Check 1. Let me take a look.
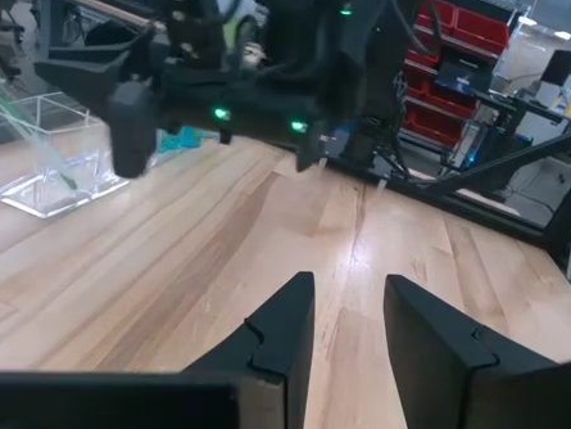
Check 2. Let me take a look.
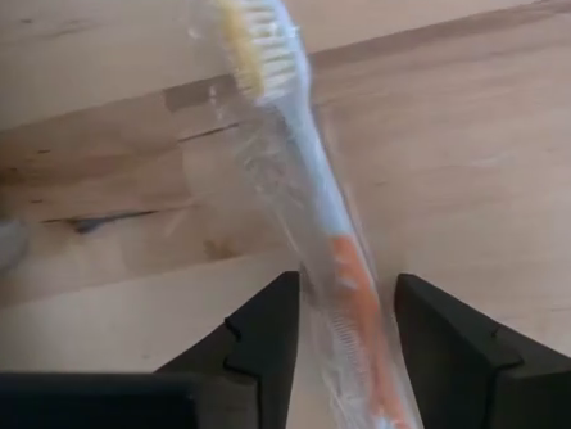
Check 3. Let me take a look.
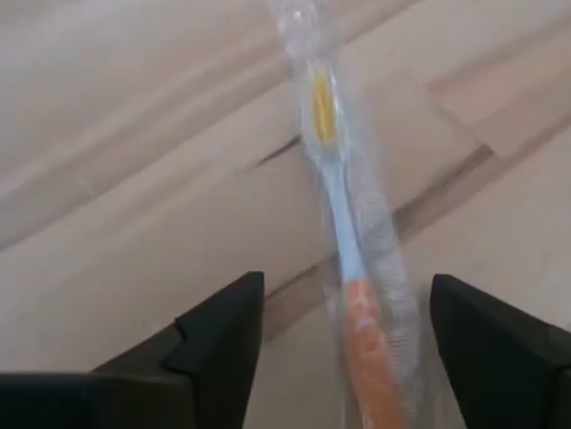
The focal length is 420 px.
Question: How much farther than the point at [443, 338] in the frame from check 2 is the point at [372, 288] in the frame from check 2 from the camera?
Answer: 3.3 cm

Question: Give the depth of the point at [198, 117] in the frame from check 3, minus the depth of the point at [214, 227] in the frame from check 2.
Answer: 3.4 cm

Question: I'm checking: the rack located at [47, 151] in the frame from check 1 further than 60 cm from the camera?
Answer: No

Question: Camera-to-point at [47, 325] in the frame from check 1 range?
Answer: 26.9 cm

